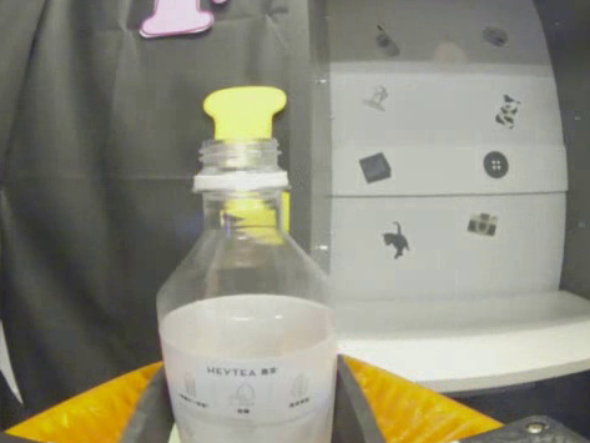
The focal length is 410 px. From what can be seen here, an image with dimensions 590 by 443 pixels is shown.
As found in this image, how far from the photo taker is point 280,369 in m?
0.112

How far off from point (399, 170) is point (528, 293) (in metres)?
0.306

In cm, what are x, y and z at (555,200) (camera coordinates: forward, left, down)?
(53.6, -41.5, -2.0)

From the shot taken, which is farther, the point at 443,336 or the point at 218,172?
the point at 443,336

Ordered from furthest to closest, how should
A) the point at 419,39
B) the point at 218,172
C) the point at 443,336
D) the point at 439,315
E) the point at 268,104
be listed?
the point at 268,104
the point at 419,39
the point at 439,315
the point at 443,336
the point at 218,172

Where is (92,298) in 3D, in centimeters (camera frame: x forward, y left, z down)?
(85.6, 47.4, 22.8)

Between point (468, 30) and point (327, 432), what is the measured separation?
665 millimetres

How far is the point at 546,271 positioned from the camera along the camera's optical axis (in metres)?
0.544

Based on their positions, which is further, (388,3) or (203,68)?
(203,68)

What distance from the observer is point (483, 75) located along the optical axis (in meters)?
0.547

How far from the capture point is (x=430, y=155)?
56.7 centimetres

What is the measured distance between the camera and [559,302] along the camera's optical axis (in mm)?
467

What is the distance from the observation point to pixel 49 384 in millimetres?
874

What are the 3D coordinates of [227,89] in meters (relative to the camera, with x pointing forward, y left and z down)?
(0.816, 0.145, -0.327)

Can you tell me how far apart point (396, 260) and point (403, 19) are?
440 millimetres

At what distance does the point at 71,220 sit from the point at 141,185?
0.211 meters

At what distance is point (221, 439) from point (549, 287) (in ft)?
2.003

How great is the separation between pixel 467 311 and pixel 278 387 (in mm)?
460

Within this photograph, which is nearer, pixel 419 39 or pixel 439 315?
pixel 439 315

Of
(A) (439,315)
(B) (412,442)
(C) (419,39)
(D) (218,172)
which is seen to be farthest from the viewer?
(C) (419,39)

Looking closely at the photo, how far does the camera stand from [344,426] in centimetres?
11.9

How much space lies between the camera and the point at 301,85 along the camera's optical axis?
27.6 cm

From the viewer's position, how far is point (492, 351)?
35.0 centimetres
